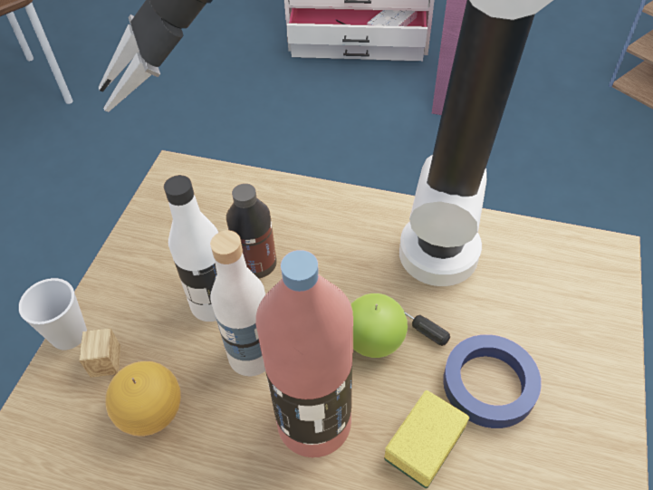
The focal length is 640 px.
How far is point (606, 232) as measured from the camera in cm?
92.7

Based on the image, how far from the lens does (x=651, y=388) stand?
1733mm

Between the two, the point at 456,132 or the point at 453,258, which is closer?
the point at 456,132

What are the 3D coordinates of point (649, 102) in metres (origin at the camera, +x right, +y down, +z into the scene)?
(1.220, -0.537, 2.433)

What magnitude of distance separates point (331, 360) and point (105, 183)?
1891 mm

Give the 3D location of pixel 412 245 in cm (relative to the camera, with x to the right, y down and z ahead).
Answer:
(11.7, 0.1, 87.6)

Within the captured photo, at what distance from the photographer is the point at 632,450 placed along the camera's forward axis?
73.2 cm

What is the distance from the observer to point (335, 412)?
65.7cm

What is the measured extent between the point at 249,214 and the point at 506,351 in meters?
0.359

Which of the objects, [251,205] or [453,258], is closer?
[251,205]

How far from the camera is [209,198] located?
986mm

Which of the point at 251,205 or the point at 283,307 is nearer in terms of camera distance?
the point at 283,307

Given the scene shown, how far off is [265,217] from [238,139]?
5.313 feet

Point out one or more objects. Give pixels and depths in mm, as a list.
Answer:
- bottle (236, 304): 681 mm
- screwdriver (430, 330): 812 mm
- cup (49, 307): 823 mm

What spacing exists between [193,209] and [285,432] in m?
0.265

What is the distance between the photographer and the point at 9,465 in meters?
0.735

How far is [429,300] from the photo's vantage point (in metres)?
0.862

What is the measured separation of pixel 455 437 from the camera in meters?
0.712
